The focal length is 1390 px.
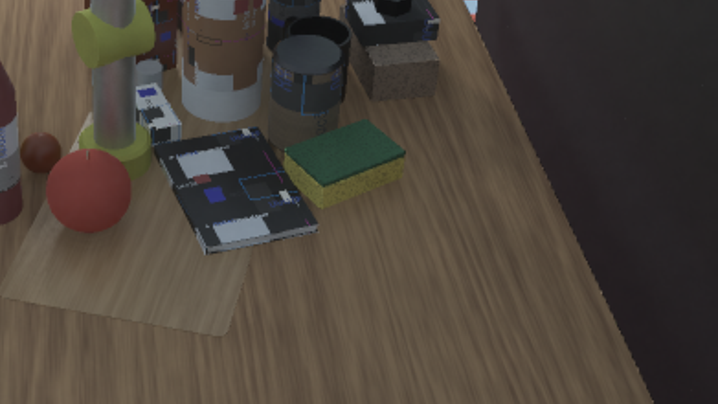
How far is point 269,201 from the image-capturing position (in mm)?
1386

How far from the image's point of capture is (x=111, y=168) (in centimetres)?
130.5

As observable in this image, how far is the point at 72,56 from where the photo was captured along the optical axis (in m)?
1.58

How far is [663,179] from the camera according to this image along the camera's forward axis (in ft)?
4.80

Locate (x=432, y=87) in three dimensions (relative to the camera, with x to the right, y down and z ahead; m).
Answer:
(0.081, -0.128, 1.568)

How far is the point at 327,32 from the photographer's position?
1.55 meters

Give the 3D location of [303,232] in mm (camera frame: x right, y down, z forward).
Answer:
(-54, 30, 1367)

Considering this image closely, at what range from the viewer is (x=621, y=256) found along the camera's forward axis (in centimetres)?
158.5

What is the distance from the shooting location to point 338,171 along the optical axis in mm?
1395

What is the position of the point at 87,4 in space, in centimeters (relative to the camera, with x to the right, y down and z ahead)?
(-30.8, -22.4, 155.1)

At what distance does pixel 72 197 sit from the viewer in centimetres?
128.8

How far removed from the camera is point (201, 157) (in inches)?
56.36
